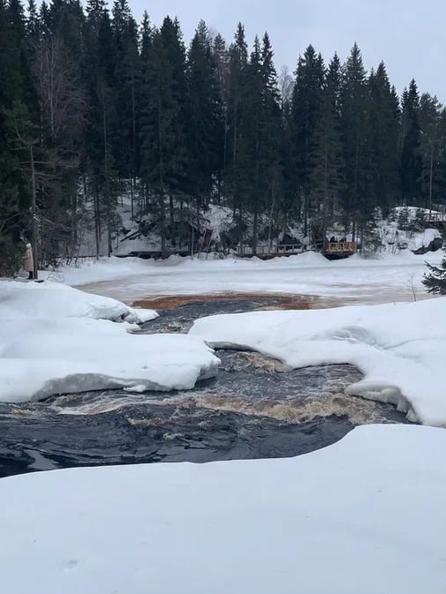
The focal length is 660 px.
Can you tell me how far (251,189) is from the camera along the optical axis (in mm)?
47326

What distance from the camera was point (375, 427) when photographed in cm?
751

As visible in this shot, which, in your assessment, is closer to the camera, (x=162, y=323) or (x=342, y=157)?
(x=162, y=323)

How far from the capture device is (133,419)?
9.27 metres

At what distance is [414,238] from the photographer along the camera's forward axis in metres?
52.1

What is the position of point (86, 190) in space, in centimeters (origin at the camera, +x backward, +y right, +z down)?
(-4691, -943, -727)

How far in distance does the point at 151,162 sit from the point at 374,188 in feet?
58.7

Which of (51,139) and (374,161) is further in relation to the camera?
(374,161)

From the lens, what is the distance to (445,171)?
6376cm

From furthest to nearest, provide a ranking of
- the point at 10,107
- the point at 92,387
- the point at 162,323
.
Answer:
the point at 10,107
the point at 162,323
the point at 92,387

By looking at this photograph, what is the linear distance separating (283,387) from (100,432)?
3.41 m

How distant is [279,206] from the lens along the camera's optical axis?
49.4 metres

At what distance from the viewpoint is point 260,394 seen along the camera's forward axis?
10531 mm

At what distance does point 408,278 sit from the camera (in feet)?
111

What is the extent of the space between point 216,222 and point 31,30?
2089 centimetres

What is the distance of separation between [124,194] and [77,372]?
40.8 meters

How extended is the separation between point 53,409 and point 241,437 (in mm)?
3062

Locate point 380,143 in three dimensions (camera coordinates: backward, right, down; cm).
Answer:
(-5566, 1287, -1245)

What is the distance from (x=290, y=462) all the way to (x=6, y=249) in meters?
16.3

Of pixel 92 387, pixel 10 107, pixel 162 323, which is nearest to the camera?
pixel 92 387

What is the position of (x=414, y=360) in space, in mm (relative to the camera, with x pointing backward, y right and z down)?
(-11291, 3284, 1095)

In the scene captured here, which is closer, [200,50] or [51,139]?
[51,139]

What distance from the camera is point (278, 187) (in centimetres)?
4887
